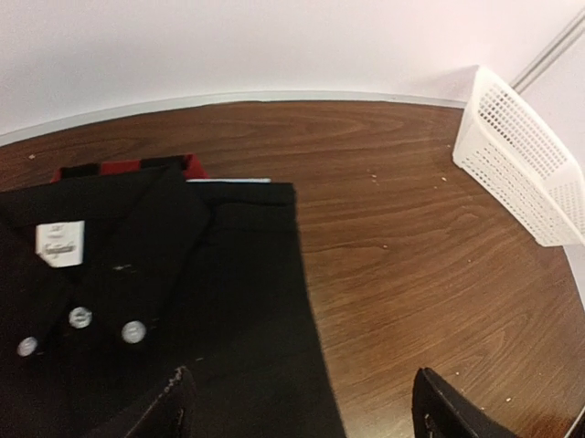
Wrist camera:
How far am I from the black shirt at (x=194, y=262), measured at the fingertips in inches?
3.9 inches
